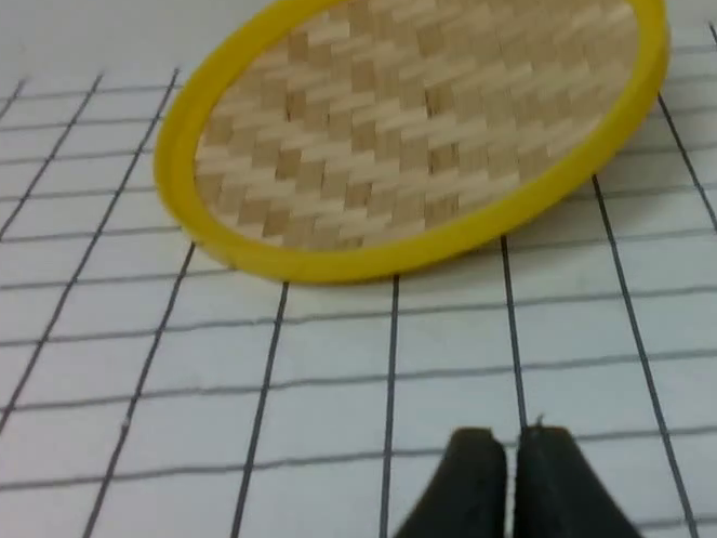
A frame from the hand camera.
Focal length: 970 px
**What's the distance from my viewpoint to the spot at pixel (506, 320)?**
It's roughly 38.6 cm from the lens.

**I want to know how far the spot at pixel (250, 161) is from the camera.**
50.6 cm, roughly.

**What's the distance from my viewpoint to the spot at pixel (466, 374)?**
About 36.4 cm.

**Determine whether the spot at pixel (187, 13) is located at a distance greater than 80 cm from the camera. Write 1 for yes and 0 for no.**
0

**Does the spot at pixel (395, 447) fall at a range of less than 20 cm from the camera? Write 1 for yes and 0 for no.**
0

